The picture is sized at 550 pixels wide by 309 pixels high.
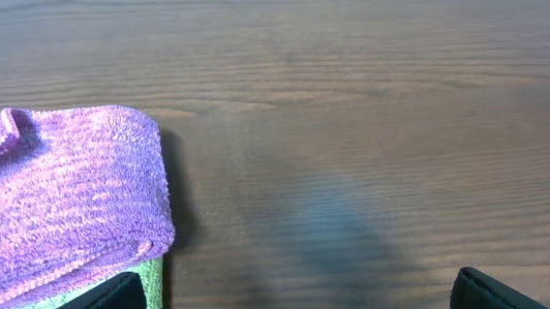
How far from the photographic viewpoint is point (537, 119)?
0.283 m

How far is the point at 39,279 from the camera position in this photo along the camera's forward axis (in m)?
0.164

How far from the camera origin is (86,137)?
0.203 metres

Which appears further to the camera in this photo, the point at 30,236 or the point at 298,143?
the point at 298,143

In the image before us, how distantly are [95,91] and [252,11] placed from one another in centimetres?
20.7

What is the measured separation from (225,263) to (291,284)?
0.044 metres

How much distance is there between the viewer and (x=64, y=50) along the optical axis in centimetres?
38.9

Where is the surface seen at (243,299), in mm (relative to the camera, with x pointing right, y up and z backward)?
(-19, -87, -200)

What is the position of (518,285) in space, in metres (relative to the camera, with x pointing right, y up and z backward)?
(0.150, -0.081, -0.194)

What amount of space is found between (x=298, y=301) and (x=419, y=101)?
211mm

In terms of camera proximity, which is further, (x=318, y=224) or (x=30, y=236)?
(x=318, y=224)

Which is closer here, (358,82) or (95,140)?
(95,140)

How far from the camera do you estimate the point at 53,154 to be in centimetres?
19.1

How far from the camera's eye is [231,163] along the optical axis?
10.58 inches

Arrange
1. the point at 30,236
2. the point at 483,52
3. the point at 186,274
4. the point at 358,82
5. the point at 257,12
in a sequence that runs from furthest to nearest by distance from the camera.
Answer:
1. the point at 257,12
2. the point at 483,52
3. the point at 358,82
4. the point at 186,274
5. the point at 30,236

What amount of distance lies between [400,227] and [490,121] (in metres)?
0.143

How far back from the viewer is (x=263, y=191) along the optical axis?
25.0 centimetres

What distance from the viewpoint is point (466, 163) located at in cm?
25.6

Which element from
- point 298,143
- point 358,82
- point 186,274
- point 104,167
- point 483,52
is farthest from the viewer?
point 483,52

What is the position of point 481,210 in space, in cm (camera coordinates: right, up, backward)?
(14.7, -4.0, -22.9)

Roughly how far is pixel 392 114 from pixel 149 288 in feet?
0.769

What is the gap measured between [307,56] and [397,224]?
209 mm

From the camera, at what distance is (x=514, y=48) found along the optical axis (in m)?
0.354
